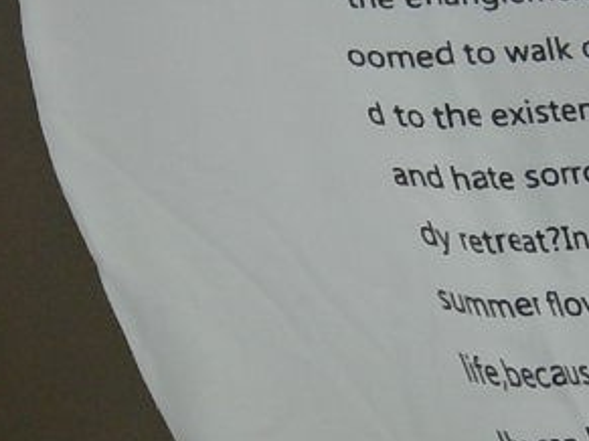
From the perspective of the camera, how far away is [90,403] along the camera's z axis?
0.270m

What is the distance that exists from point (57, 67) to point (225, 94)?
0.053 m

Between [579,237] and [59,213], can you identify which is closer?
[59,213]

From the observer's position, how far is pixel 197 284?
11.19 inches

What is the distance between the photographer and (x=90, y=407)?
0.885 feet

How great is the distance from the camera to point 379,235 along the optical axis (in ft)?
0.988

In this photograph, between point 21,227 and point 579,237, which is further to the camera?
point 579,237

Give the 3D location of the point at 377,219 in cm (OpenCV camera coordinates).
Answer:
(2.7, 0.0, 30.3)

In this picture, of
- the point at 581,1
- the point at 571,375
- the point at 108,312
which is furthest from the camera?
the point at 581,1

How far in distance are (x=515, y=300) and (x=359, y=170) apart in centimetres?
6.5

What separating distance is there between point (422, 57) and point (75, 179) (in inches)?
4.87

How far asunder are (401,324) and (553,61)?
0.367 feet

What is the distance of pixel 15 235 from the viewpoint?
27.9 centimetres

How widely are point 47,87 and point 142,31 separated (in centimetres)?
3.6

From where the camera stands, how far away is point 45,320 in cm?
27.4

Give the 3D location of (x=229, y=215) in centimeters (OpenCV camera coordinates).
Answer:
(-2.0, -0.2, 29.3)

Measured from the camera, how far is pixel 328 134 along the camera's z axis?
0.308 meters

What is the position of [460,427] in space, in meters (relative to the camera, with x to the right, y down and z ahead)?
(0.051, 0.064, 0.289)

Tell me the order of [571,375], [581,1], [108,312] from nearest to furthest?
1. [108,312]
2. [571,375]
3. [581,1]

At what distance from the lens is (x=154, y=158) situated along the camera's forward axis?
0.963ft

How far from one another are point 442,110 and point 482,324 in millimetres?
73

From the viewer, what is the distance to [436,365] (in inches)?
11.55

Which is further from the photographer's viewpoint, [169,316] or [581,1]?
[581,1]
